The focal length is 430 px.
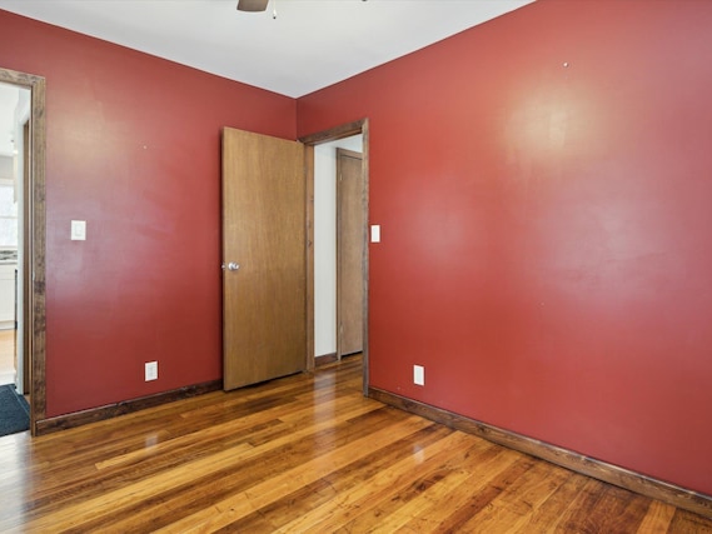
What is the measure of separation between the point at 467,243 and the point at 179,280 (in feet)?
6.89

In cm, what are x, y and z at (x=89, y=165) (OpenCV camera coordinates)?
(-173, -66, 276)

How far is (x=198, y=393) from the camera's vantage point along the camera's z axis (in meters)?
3.29

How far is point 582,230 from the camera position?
2.15 metres

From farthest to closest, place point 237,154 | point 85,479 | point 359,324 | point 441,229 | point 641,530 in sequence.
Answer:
1. point 359,324
2. point 237,154
3. point 441,229
4. point 85,479
5. point 641,530

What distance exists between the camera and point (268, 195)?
3.55 m

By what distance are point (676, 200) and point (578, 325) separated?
0.72m

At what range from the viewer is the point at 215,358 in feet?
11.2

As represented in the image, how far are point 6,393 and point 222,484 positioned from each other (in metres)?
2.41

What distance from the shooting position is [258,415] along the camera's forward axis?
2.88m

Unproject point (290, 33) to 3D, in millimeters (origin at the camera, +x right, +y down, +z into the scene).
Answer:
(-414, -1488, 2707)

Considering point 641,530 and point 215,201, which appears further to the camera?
point 215,201

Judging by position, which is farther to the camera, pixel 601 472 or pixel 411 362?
pixel 411 362

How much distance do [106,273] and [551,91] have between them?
9.59 ft

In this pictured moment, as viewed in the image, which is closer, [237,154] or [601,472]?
[601,472]

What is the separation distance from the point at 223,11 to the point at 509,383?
270 cm

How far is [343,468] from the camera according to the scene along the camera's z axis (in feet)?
7.16

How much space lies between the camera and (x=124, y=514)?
5.87ft

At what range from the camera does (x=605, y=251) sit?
6.80 ft

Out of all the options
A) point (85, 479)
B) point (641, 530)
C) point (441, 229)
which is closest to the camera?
point (641, 530)

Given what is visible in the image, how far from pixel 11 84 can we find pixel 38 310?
4.41 ft

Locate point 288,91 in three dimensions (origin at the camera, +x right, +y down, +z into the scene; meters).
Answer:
(-0.59, -1.54, 3.74)

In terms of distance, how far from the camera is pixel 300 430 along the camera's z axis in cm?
263
